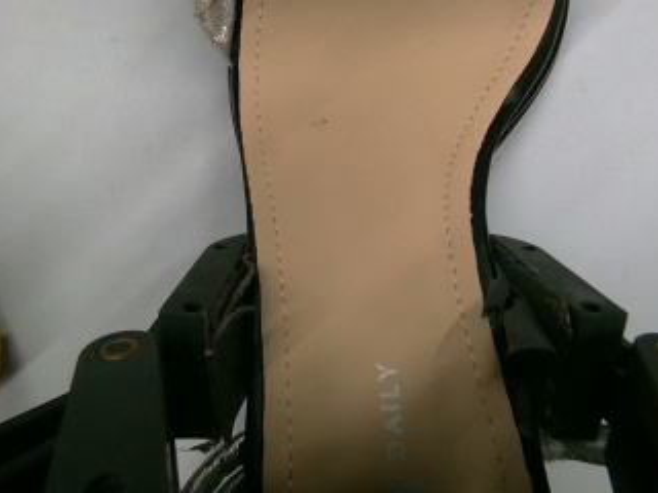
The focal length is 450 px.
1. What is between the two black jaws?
It is a shoe with a tan insole and black edges.
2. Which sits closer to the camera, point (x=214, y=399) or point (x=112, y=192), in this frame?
point (x=214, y=399)
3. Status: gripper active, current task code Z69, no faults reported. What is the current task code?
The current task code is Z69.
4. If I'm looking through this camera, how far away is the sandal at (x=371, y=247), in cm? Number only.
8
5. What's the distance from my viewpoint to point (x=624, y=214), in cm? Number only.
12
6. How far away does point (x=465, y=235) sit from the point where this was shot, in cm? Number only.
8
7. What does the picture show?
A black gripper holds a shoe with a tan, stitched insole above a plain, pale surface.
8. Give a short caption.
Gripper holding a tan-soled shoe
